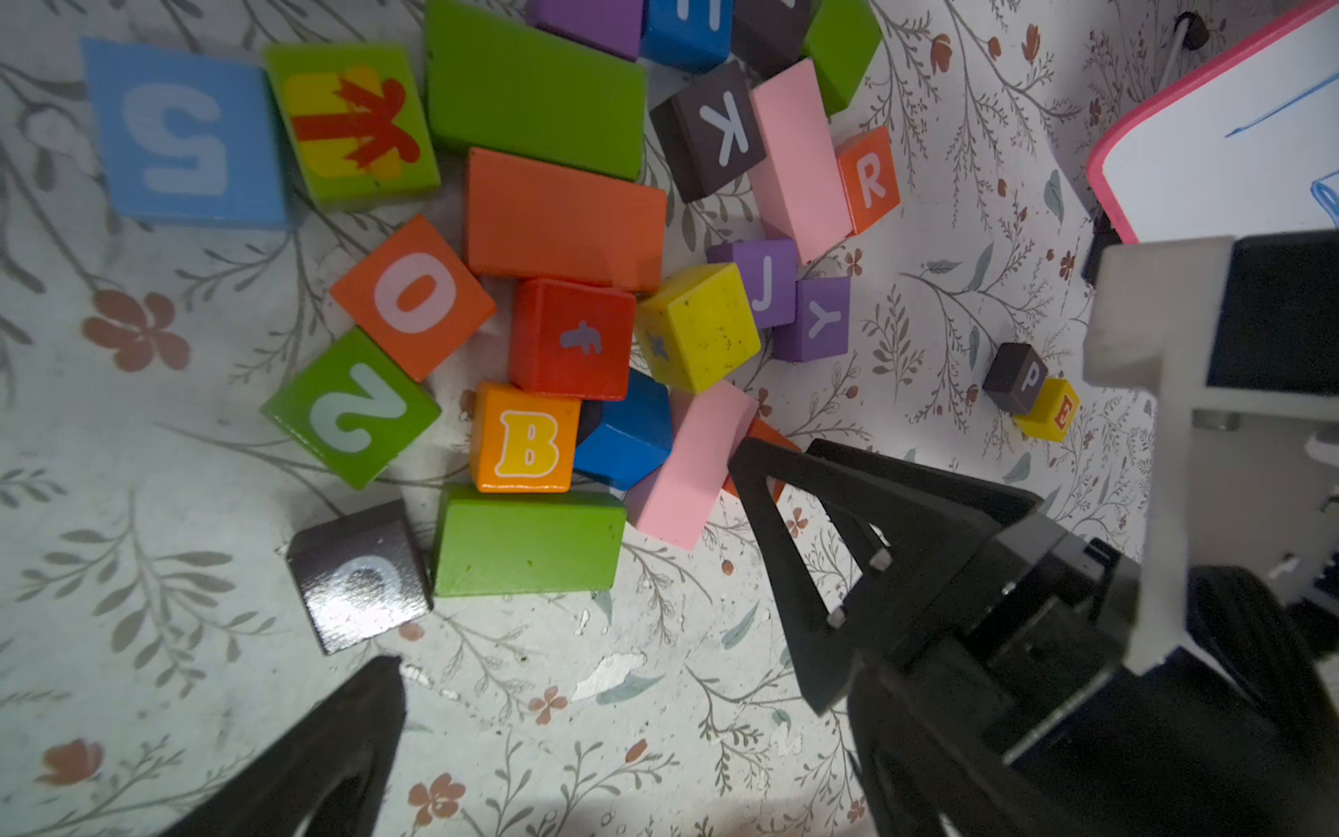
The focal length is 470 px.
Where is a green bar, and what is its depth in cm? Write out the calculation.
Pixel: (527, 94)
Opposite edges: (426, 71), (645, 107)
Apparent size = √((645 - 426)² + (107 - 71)²) = 222 px
Real size ≈ 5.8 cm
Distance = focal length · real size / apparent size = 470 · 5.8 / 222 = 12.3 cm
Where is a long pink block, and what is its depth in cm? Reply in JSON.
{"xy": [671, 501], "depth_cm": 17.1}
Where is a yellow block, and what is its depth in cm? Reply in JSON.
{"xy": [694, 323], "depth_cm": 14.3}
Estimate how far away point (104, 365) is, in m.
0.108
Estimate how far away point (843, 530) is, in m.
0.191
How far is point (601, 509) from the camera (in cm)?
15.7
